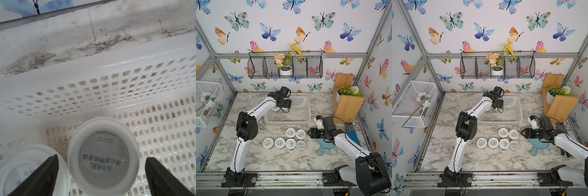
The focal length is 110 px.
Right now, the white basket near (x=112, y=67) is 3.0 in from the gripper tips.
